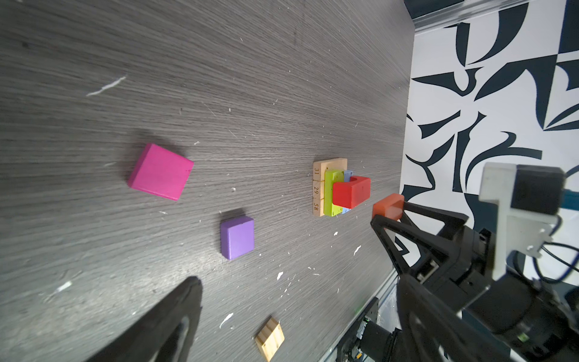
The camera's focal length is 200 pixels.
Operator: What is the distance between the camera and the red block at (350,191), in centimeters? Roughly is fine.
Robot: 26cm
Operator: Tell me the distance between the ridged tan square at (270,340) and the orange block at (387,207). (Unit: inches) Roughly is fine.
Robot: 8in
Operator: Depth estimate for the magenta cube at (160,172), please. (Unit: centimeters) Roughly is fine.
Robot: 14cm
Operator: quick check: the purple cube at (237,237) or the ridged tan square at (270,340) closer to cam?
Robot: The purple cube
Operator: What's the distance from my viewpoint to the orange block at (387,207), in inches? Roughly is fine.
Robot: 9in
